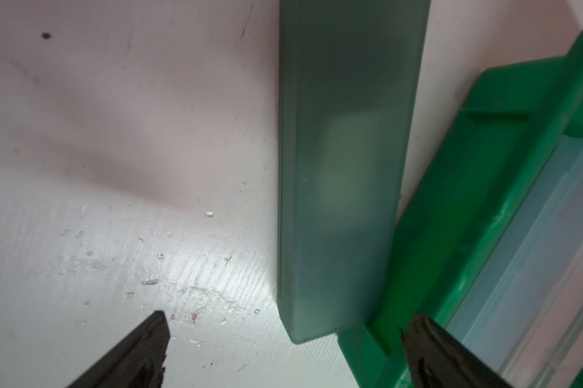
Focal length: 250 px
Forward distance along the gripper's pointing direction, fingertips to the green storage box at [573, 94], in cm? about 5.9 cm
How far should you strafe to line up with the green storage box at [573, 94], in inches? right: 5.3 in
